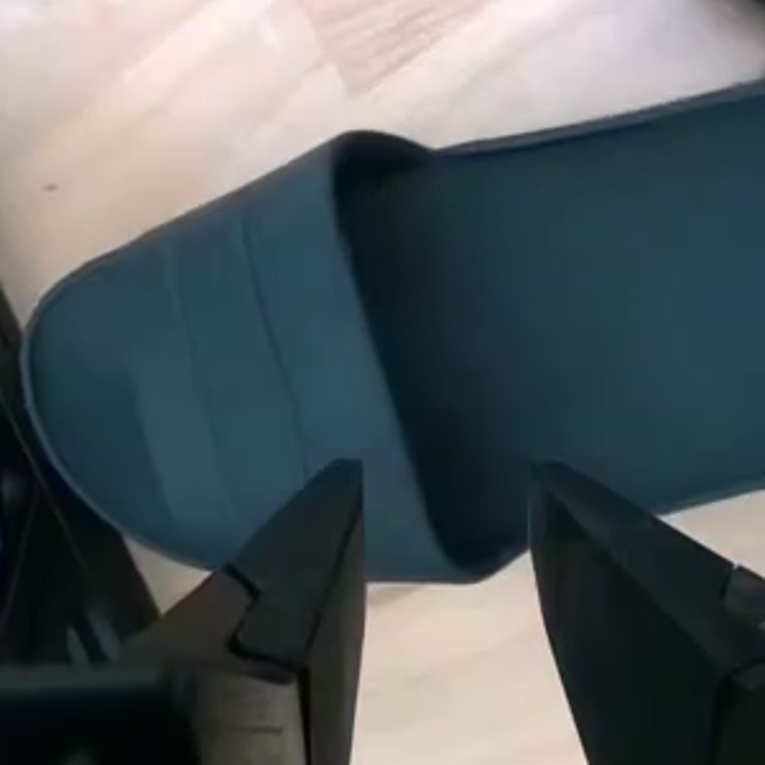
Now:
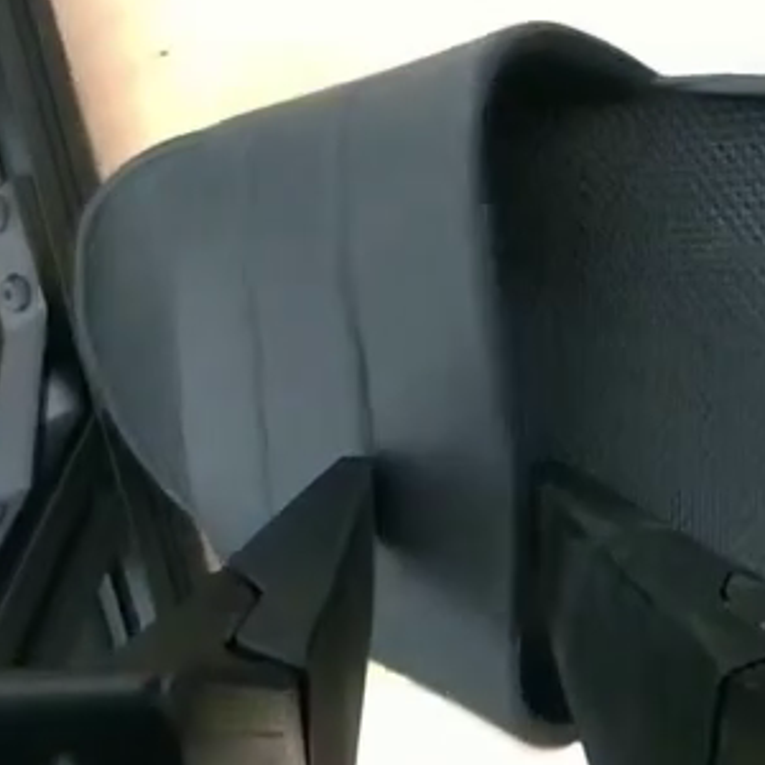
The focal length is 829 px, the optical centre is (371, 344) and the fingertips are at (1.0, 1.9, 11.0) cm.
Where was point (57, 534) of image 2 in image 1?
[27, 591]
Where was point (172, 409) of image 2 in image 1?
[141, 456]
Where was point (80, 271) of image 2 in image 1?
[26, 369]
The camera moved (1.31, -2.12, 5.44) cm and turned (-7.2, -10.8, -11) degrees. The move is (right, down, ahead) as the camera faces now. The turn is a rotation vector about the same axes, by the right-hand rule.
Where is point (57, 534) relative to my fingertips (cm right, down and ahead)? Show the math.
In image 1: (27, 591)
Lens distortion: small
Without the rotation = (27, 591) rotated by (7.2, 10.8, 11) degrees = (177, 421)
Shift in x = 177 - 57 = 120 px
Pixels from centre = 177 - 371 = -194 px
Depth = (focal length * move right - pixels from centre * move ahead) / shift = (829 * 1.31 - (-194) * 5.44) / 120 = (1085.99 - (-1055.36)) / 120 = 2141.35 / 120 = 17.8 cm
Right of the camera = (x - centre x) * depth / focal length = (57 - 371) * 17.8 / 829 = -6.7 cm
Down from the camera = (y - centre y) * depth / focal length = (534 - 344) * 17.8 / 829 = 4.1 cm
Offset = (right, down, depth) - fingertips = (-6.7, 4.1, 17.8) - (1.0, 1.9, 11.0) = (-7.7, 2.2, 6.8) cm
Is that point where the fingertips would close? no
